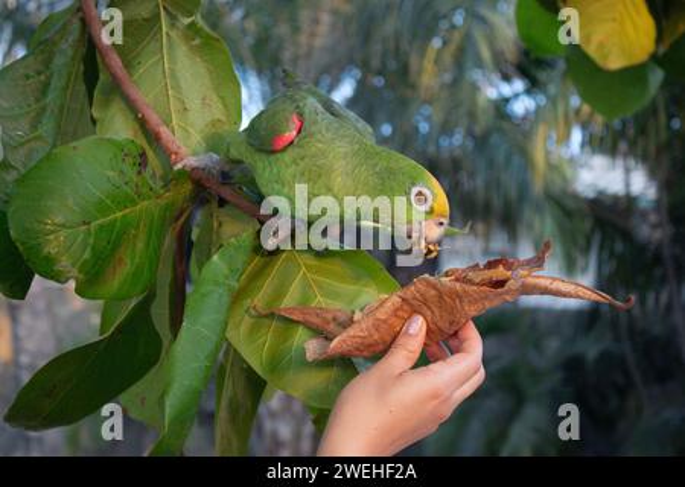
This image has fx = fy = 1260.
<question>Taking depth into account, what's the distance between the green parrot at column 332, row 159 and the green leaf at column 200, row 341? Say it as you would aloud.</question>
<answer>six inches</answer>
